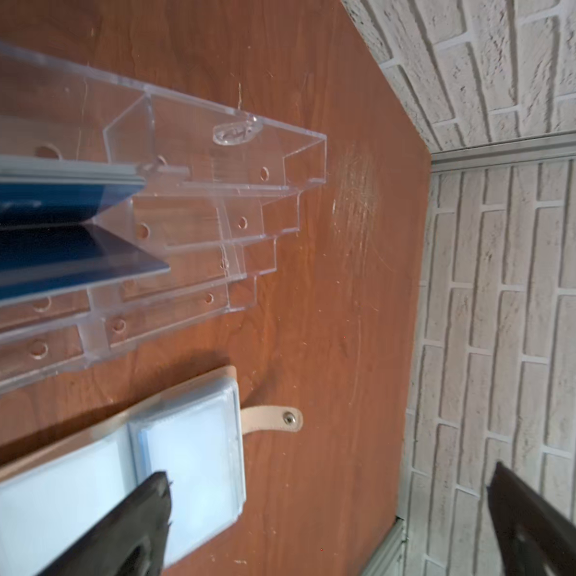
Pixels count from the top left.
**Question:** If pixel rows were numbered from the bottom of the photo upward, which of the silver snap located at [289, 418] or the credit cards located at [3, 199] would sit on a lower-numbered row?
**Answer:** the silver snap

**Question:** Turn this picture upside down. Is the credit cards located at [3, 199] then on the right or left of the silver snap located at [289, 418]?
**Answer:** right

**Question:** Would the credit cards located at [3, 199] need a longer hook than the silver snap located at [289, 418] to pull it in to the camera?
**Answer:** no

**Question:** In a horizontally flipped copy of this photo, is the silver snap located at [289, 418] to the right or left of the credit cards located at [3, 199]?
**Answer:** left

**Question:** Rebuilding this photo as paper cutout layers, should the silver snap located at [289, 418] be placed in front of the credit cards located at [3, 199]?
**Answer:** no

